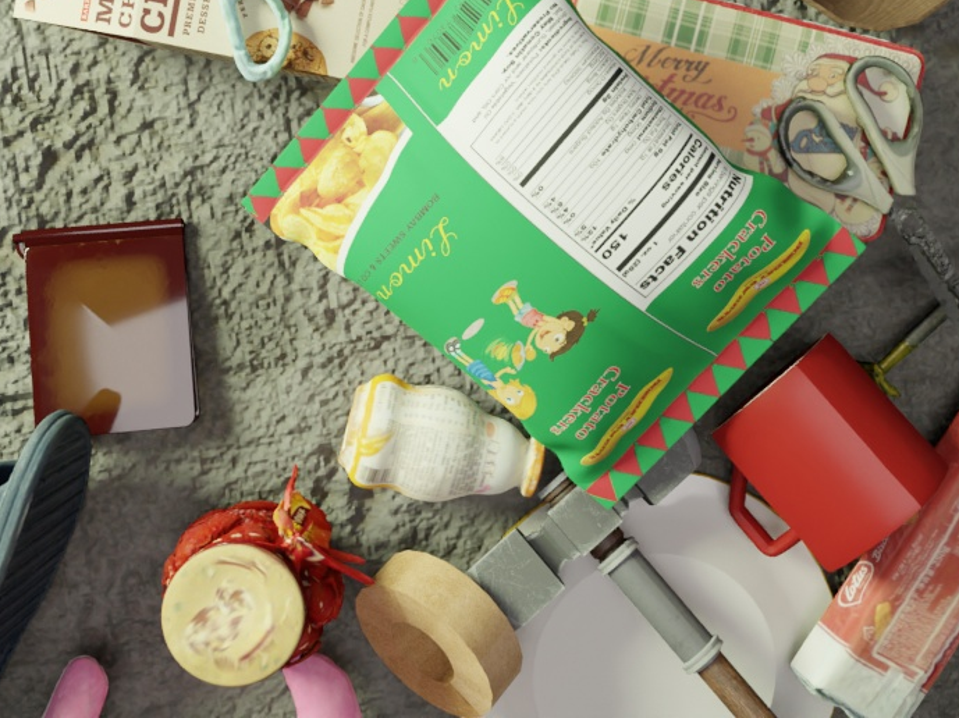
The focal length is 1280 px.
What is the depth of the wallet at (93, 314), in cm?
70.6
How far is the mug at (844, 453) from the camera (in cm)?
70.6
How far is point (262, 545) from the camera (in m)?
0.624
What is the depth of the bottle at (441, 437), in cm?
70.3
